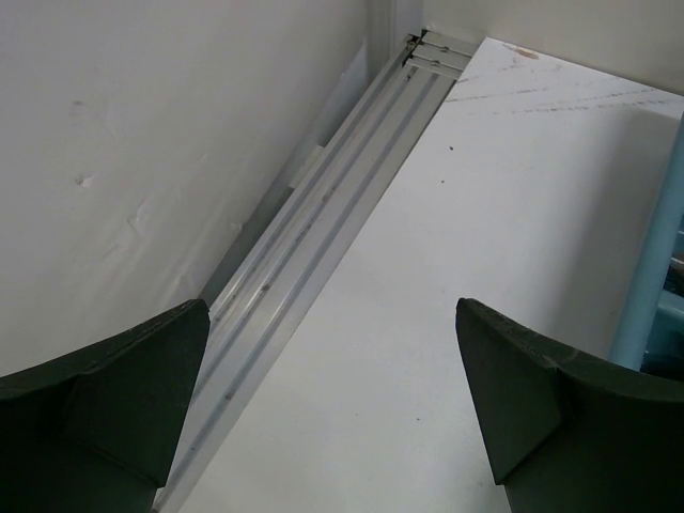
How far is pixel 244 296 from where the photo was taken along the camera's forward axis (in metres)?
0.431

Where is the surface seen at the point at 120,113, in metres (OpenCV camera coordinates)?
(-0.159, -0.105, 0.292)

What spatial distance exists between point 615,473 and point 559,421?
15mm

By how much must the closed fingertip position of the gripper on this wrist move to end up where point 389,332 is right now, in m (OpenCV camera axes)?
(0.047, 0.048, 0.235)

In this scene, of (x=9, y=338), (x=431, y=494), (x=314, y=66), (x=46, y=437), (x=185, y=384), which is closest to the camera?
(x=46, y=437)

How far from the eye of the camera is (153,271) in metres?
0.396

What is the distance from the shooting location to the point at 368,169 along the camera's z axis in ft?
1.583

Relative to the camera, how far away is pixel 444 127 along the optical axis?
48.2cm

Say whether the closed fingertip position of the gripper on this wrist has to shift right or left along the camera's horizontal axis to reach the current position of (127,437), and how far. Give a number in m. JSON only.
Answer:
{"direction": "left", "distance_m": 0.045}

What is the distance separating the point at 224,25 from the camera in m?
0.345

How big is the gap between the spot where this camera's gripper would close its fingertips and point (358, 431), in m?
0.238

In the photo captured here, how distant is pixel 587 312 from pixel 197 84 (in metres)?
0.397

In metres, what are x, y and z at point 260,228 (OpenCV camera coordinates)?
(-0.108, -0.044, 0.534)

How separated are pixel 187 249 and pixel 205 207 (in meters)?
0.047

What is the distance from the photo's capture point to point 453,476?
33.1cm

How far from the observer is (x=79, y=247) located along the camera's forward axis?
0.307m

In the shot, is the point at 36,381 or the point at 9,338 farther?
the point at 9,338

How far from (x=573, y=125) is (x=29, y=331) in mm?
555

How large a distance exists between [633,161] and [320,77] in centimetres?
37.7

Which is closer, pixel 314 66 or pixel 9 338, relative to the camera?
pixel 9 338

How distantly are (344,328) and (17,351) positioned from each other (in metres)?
0.252

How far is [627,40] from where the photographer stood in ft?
1.518

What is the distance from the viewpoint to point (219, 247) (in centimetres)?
47.9

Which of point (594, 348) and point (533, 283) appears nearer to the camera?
point (594, 348)

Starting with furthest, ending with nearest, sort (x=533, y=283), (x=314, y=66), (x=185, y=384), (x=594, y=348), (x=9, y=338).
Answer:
(x=314, y=66)
(x=533, y=283)
(x=594, y=348)
(x=9, y=338)
(x=185, y=384)

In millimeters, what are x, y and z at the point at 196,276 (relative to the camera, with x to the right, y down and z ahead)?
(-164, 15, 461)

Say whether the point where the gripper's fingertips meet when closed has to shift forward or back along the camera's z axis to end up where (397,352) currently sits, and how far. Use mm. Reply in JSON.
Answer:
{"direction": "forward", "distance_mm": 227}
